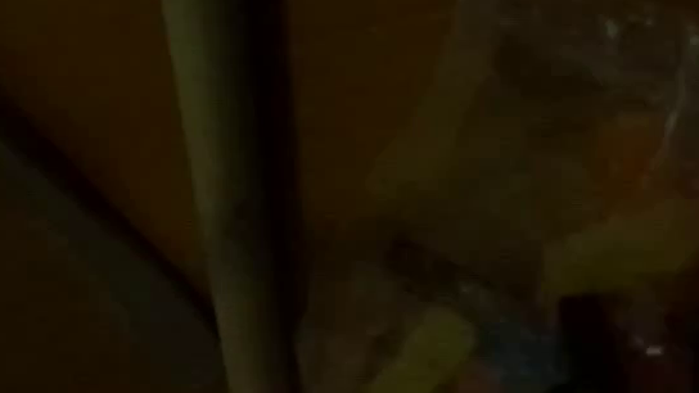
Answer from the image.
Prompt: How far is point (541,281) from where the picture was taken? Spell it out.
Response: One hundred seventy-two millimetres.

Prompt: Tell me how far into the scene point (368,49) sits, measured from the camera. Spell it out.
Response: One hundred fifty-eight millimetres.

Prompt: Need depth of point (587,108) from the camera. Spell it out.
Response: One hundred fifty-five millimetres.

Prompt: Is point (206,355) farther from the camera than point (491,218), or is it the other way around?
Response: Point (206,355).

